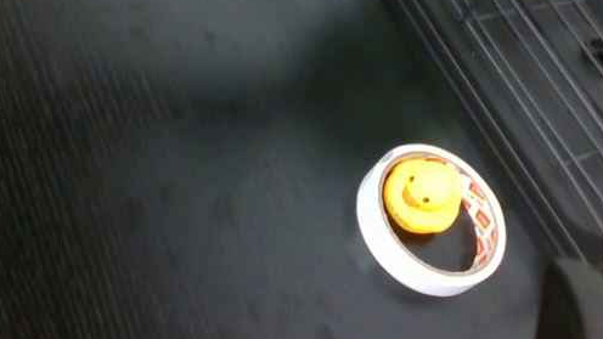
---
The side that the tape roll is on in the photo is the right.
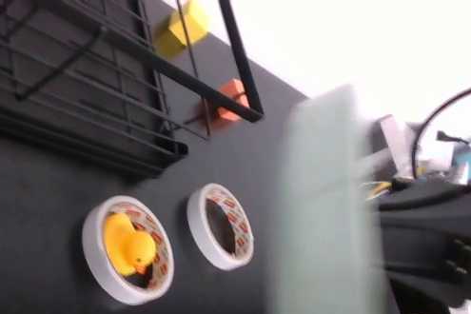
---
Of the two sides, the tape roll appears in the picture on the left.
